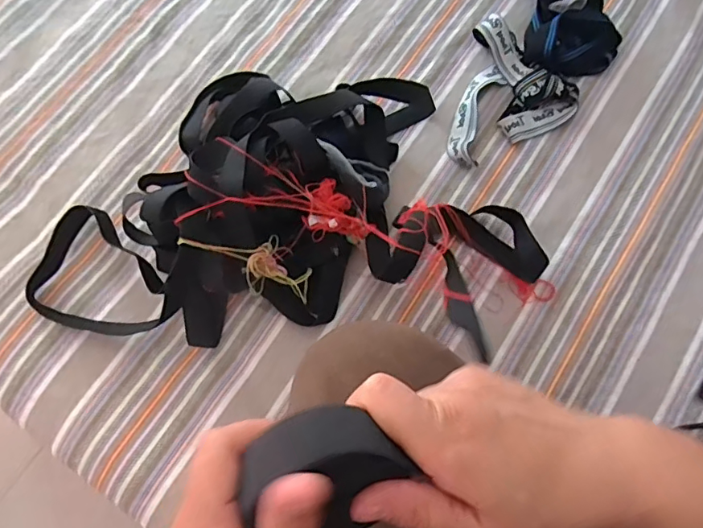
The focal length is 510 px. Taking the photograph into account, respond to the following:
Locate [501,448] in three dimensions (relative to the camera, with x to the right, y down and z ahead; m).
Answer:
(0.063, 0.078, 0.217)

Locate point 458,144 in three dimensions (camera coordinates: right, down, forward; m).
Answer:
(0.124, -0.138, 0.595)

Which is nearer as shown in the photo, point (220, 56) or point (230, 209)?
point (230, 209)

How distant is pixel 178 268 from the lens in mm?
495

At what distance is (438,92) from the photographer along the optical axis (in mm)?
629

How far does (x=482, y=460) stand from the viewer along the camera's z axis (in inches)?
8.44

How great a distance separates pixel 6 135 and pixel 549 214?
0.657 metres

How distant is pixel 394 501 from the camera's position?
0.713 ft

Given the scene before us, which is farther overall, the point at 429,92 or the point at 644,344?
the point at 429,92

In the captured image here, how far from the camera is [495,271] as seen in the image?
560 mm

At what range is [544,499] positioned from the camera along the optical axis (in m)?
0.216

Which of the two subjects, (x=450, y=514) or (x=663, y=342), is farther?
(x=663, y=342)

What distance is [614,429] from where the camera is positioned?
0.244 meters

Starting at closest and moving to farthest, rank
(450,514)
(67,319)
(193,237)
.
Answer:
1. (450,514)
2. (193,237)
3. (67,319)

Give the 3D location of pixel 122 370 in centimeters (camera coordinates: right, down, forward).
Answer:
(-23.6, 11.0, 53.2)

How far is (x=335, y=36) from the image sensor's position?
0.655 meters

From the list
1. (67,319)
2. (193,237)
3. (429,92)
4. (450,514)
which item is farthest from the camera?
(429,92)

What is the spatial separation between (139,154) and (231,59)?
16.6cm

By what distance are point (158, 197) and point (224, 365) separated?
18.5cm

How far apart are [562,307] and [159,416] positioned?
1.425ft

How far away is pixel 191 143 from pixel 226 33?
0.175 metres

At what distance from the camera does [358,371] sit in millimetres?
364

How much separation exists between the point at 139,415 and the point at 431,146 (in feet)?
1.422
